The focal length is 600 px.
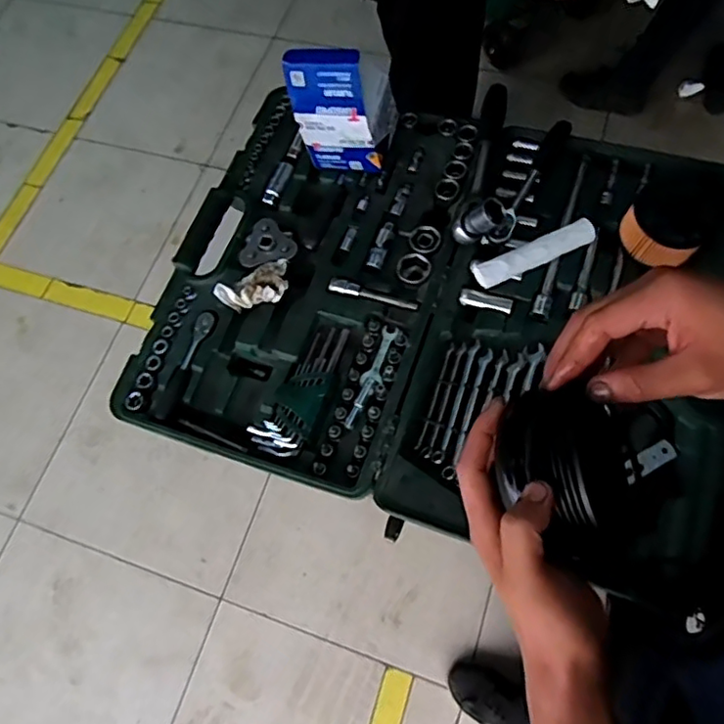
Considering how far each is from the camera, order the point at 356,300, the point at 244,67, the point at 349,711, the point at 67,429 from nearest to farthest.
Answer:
the point at 356,300 < the point at 349,711 < the point at 67,429 < the point at 244,67

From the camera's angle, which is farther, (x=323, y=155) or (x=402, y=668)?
(x=402, y=668)

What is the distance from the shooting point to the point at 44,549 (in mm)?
1524

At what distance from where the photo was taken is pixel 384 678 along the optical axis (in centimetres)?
136.6

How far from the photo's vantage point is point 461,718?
4.351ft

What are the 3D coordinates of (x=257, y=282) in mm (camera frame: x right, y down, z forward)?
(-129, -99, 742)

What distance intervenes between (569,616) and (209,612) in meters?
1.329

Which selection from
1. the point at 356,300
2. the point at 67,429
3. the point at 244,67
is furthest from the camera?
the point at 244,67

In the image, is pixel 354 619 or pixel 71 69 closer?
pixel 354 619

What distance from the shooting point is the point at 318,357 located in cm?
71.8

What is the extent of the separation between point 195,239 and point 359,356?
0.268m

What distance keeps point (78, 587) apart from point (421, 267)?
128.1 cm

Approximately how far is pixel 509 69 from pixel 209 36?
110.9 centimetres

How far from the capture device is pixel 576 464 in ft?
2.104

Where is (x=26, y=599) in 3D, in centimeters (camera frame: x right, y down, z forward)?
(-83.4, 59.1, 148.8)

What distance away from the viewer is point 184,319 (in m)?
0.755

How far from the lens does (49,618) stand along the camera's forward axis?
147.6cm

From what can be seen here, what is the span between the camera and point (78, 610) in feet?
4.867

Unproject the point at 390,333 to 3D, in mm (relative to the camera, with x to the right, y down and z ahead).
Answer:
(35, -35, 732)

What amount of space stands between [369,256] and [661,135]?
5.226ft

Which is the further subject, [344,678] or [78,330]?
[78,330]

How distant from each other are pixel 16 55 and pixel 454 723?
2.580 m

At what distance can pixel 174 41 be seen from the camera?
2185 millimetres
